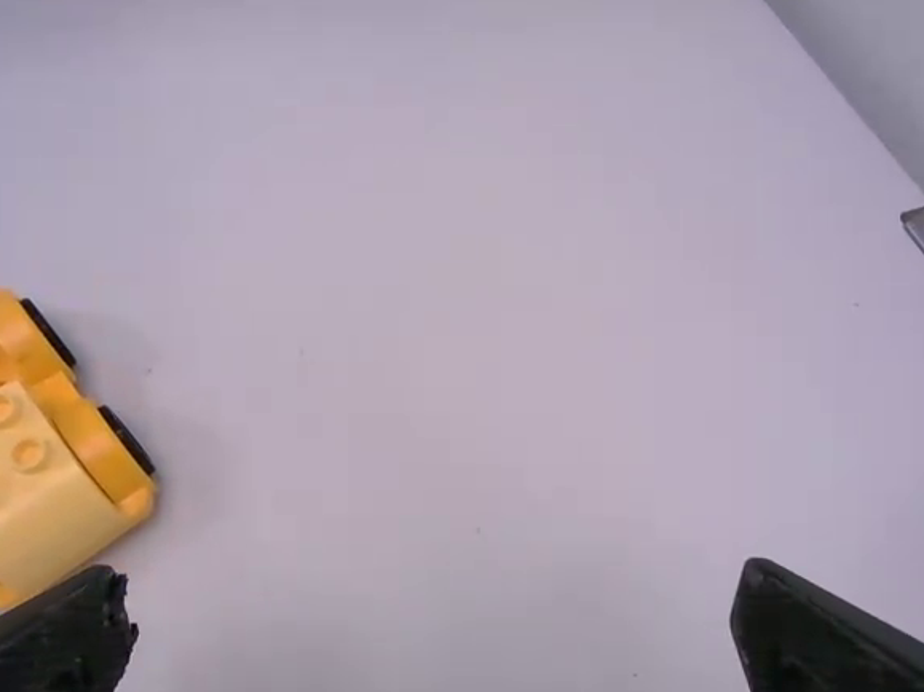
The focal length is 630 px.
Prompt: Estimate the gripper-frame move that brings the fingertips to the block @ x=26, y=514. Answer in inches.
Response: You'd move 4.2 in left, 1.3 in down and 2.4 in forward.

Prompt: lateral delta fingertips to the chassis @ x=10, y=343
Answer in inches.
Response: Looks like 5.1 in left.

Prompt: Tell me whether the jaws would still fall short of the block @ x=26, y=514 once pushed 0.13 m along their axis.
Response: no

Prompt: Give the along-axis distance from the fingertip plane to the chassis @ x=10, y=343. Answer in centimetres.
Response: The chassis @ x=10, y=343 is 10.3 cm ahead.

